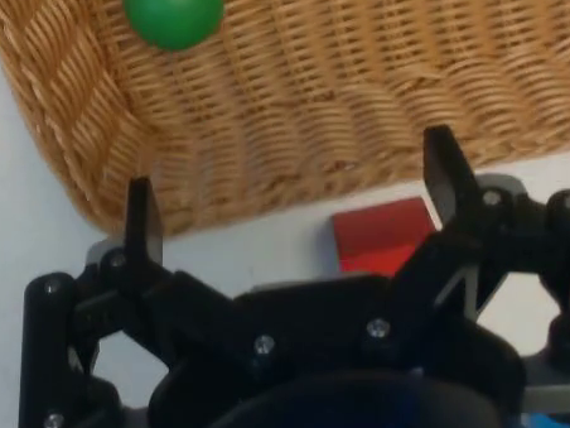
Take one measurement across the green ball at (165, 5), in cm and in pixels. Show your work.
Physical size ≈ 4.2 cm
Edge pixels: (124, 5), (223, 5)
Size in pixels = 223 - 124 = 99 px
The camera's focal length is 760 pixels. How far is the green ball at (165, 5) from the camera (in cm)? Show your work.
Depth = focal length * physical size / size in pixels = 760 * 4.2 / 99 = 32.2 cm
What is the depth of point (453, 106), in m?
0.351
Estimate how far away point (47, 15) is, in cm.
33.5
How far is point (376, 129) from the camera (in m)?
0.353
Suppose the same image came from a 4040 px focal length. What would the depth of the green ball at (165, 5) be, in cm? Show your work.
Depth = focal length * physical size / size in pixels = 4040 * 4.2 / 99 = 171.4 cm
